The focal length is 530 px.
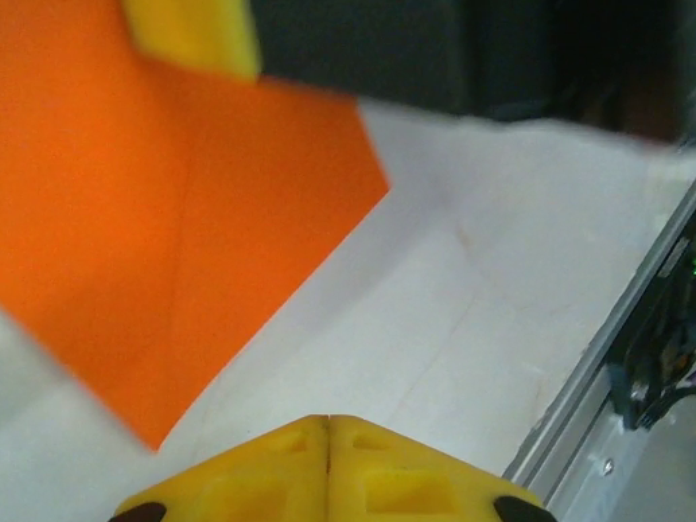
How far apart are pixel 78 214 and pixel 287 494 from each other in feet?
0.23

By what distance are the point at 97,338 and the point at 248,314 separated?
1.49 inches

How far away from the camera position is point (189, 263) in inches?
4.78

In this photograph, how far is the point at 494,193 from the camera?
0.679 feet

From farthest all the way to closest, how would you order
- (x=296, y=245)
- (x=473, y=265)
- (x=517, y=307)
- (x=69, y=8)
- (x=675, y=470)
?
(x=675, y=470)
(x=517, y=307)
(x=473, y=265)
(x=296, y=245)
(x=69, y=8)

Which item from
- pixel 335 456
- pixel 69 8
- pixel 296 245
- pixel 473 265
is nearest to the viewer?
pixel 335 456

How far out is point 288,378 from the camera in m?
0.15

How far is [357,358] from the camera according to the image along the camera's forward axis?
16.7 cm

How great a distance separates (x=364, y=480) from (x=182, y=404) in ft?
0.23

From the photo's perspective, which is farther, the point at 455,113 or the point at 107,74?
the point at 107,74

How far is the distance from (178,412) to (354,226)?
2.77 inches

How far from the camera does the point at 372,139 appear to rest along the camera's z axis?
0.513 ft

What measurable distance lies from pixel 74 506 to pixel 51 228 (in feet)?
0.20

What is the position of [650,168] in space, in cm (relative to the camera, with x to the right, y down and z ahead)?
(18.1, -5.5, 32.2)

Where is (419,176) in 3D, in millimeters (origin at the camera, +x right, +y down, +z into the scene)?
(23, -28, 175)

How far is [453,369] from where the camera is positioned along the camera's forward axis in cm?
20.5

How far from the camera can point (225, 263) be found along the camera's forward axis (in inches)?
5.04

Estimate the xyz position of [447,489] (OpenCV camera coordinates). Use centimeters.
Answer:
(1.3, 2.9, 6.9)

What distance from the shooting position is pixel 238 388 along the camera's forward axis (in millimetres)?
137

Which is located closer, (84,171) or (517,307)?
(84,171)

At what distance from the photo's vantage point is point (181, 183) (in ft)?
0.38

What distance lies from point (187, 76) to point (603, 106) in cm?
8.4

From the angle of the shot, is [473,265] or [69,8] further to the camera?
[473,265]
